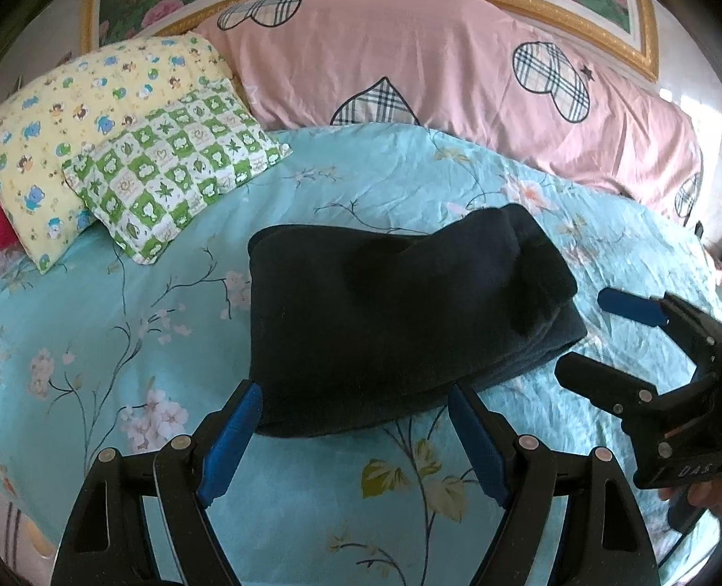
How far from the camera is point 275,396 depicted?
0.129 m

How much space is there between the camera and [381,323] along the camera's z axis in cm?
15.9

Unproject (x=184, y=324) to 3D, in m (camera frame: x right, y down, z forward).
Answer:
(-0.159, 0.027, 0.223)

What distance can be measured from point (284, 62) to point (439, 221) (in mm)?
446

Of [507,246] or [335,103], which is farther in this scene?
[335,103]

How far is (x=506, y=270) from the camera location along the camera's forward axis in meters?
0.191

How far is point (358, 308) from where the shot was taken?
0.165 m

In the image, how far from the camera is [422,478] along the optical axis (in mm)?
146

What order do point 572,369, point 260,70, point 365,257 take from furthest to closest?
point 260,70 → point 365,257 → point 572,369

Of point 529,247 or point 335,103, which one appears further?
point 335,103

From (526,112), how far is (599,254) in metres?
0.321

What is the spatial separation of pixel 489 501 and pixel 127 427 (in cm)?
26.1

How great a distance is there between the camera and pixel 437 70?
1.306 ft

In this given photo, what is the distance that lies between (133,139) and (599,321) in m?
0.653

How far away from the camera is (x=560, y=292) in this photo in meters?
0.171

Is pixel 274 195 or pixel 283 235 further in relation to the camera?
pixel 274 195

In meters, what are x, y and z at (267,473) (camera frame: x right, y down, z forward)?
(-0.057, 0.109, 0.144)

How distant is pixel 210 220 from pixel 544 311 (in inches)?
15.44

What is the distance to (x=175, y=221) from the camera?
33.4 centimetres

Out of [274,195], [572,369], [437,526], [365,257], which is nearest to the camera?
[572,369]

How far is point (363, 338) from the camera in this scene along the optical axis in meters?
0.152

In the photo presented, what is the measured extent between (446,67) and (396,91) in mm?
109

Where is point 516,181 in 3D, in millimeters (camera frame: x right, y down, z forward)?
(277, -201, 432)
